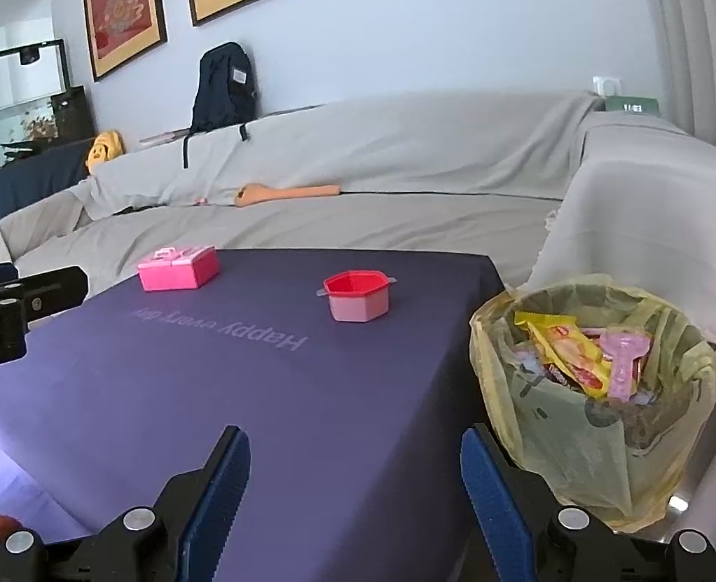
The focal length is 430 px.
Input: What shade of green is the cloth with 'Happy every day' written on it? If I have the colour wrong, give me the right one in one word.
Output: Purple
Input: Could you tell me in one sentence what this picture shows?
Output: A robot gripper is in front of a cloth-covered table holding a pink box and a small red and pink container, with a lined trash bin to the right and a covered sofa behind.
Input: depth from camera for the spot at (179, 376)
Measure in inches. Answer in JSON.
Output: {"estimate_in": 14.7}
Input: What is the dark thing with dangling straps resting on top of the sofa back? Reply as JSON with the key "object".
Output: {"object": "backpack"}
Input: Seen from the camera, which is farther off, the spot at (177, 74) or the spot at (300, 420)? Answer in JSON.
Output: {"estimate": "spot at (177, 74)"}
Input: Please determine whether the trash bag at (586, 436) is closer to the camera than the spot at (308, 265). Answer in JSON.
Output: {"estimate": true}
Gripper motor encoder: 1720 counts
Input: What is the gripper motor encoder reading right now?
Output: The gripper motor encoder reads 1720 counts.
